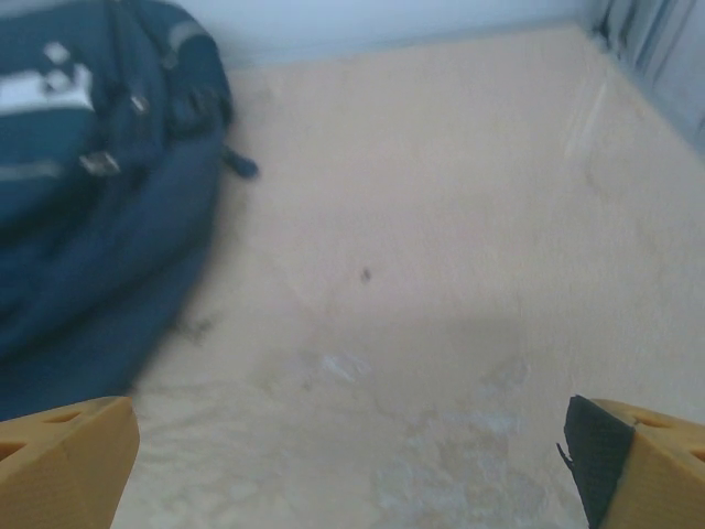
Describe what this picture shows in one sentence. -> A gripper with orange-yellow fingers is held open over a worn, stained beige surface with a dark blue bag lying on it.
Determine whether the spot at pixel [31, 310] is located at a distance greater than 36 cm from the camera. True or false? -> False
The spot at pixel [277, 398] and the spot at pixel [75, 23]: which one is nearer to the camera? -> The spot at pixel [277, 398]
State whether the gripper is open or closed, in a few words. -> The gripper is open.
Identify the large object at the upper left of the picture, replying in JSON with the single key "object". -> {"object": "dark blue bag"}
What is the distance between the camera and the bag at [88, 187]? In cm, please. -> 21.7 cm
